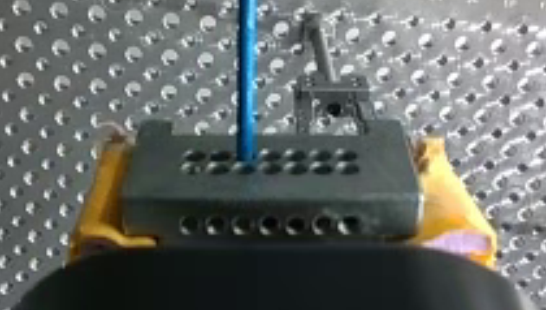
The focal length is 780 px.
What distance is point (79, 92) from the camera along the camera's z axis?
0.444 meters

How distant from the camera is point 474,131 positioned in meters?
0.462

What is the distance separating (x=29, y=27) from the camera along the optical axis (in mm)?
429

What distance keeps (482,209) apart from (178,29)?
21.4 cm

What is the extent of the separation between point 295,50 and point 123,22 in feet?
0.314

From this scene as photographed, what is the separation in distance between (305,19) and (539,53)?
0.432 ft

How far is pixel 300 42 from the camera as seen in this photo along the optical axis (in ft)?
1.438

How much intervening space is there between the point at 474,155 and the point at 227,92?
151 mm

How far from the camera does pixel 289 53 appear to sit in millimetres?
439

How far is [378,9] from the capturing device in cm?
43.1

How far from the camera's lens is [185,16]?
0.429 meters

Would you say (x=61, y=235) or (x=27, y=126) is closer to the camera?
(x=27, y=126)

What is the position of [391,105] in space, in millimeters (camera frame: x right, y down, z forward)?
(68, -28, 454)

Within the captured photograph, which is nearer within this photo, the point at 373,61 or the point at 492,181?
the point at 373,61

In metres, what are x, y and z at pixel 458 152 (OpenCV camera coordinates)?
(0.110, -0.001, 0.466)

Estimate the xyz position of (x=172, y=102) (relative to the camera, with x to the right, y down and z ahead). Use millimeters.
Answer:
(-57, -30, 448)

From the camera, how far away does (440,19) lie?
435 mm

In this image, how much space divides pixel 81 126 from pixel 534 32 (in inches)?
10.18

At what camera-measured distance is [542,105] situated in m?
0.458

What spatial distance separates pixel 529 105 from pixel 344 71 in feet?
0.355
